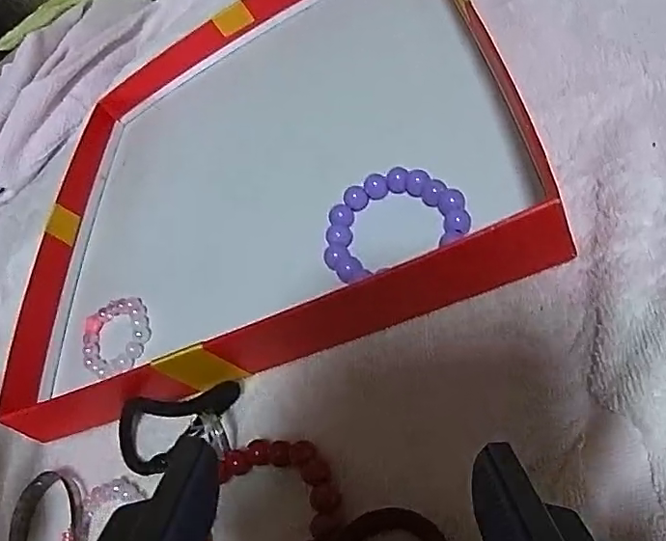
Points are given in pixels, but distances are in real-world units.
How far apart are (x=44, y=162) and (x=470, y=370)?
560 millimetres

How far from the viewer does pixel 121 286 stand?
0.983 feet

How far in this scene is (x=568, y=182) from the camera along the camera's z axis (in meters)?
0.199

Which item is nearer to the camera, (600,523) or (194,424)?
(600,523)

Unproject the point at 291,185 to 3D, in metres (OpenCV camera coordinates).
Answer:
(-0.019, -0.038, 0.266)

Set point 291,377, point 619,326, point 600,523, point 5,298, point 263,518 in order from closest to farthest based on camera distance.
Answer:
point 600,523 < point 619,326 < point 263,518 < point 291,377 < point 5,298

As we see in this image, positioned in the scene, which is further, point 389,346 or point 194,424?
point 194,424

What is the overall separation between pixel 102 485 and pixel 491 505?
0.197 metres

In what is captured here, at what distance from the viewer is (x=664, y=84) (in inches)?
7.84

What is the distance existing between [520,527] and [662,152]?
15.7 centimetres

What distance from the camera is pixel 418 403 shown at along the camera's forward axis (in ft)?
0.589

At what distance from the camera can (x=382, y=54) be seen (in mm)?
288

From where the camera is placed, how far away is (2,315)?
394 mm

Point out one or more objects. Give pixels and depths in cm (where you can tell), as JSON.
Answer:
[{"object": "tray", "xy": [291, 336], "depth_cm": 20.0}, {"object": "dark red bead bracelet", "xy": [283, 524]}]

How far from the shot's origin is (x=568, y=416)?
0.499 feet

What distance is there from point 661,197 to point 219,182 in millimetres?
210

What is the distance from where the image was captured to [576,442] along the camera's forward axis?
14.6 centimetres

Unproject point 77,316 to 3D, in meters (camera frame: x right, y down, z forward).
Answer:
(-0.143, 0.025, 0.310)
